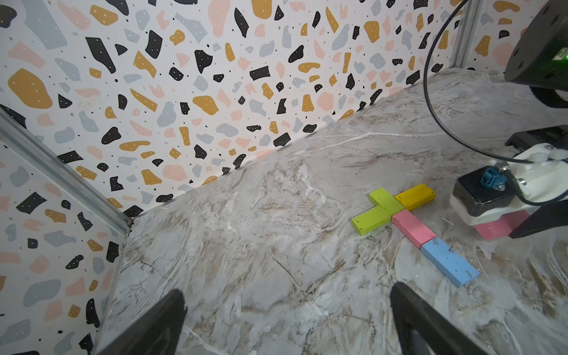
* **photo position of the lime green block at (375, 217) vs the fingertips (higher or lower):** higher
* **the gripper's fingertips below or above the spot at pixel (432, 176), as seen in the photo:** below
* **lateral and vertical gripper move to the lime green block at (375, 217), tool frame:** 16.5 cm to the right; 11.5 cm down
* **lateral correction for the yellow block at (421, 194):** 25.1 cm to the right
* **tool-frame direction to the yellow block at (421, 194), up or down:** down
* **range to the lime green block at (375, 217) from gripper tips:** 29.8 cm
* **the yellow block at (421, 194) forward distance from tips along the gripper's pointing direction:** 24.7 cm
